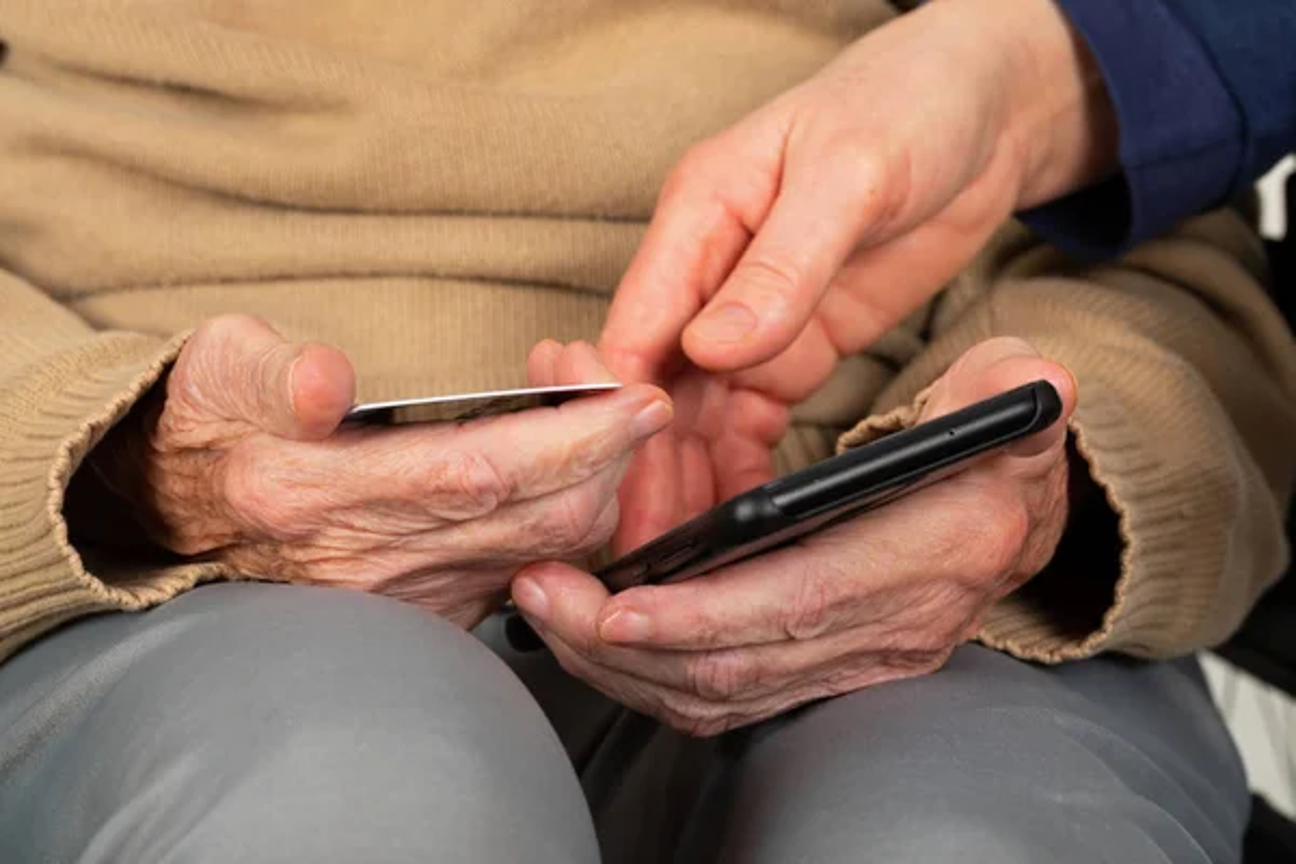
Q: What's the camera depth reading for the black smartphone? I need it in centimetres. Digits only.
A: 53.0
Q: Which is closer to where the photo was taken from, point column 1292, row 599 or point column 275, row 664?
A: point column 275, row 664
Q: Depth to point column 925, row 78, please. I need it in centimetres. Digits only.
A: 66.3
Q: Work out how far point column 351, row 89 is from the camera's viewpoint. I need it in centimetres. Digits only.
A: 67.4
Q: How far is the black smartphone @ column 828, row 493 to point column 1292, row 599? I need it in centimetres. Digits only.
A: 29.4
